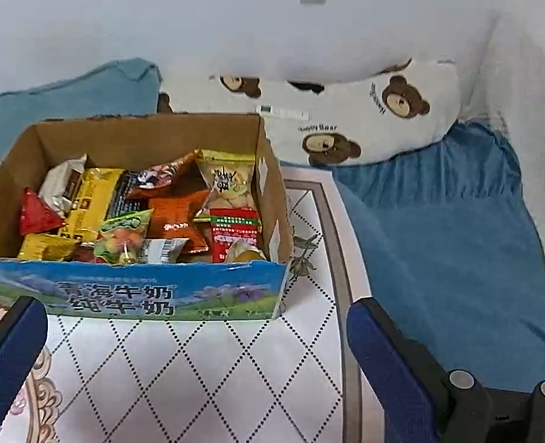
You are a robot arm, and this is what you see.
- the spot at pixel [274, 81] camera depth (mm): 1140
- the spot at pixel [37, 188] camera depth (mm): 441
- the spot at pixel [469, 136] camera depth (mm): 1104
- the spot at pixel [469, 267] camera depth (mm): 822
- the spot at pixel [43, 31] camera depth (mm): 933
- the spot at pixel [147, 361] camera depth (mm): 346
